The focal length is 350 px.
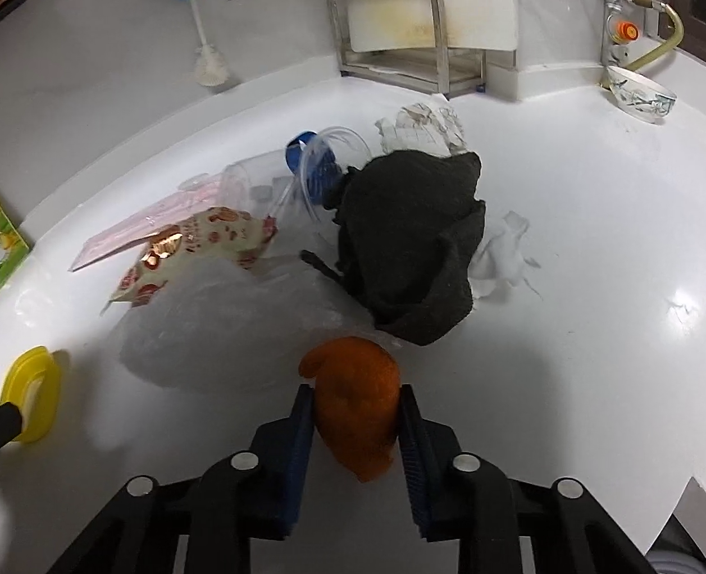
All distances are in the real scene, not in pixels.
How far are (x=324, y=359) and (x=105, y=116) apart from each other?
0.459 metres

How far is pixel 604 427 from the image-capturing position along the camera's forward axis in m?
0.111

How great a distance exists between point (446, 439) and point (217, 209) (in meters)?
0.166

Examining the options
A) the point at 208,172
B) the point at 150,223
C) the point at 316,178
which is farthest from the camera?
the point at 208,172

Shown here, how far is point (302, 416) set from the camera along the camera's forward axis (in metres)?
0.096

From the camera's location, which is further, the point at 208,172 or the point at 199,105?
the point at 199,105

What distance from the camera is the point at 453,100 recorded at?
1.168ft

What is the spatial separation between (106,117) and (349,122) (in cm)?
32.5

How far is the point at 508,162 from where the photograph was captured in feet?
0.822

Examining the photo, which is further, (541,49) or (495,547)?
(541,49)

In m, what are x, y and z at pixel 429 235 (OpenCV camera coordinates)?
(0.029, -0.020, 0.129)

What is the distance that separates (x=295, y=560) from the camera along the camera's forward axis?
9.7cm

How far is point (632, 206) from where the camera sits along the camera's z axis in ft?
0.662

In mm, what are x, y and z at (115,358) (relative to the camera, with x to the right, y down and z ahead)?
(-148, 41, 174)

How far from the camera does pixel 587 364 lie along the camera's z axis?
13.2cm

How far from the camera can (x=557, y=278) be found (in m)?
0.167

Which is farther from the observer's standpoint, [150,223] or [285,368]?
[150,223]

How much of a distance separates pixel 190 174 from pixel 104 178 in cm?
18.2

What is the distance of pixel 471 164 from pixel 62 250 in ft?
1.341

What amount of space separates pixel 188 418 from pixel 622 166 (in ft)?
1.286

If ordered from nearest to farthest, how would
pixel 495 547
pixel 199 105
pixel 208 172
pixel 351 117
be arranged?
1. pixel 495 547
2. pixel 208 172
3. pixel 351 117
4. pixel 199 105

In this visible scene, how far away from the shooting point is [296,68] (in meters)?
0.444

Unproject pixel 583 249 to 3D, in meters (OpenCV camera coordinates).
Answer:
(0.142, -0.027, 0.179)
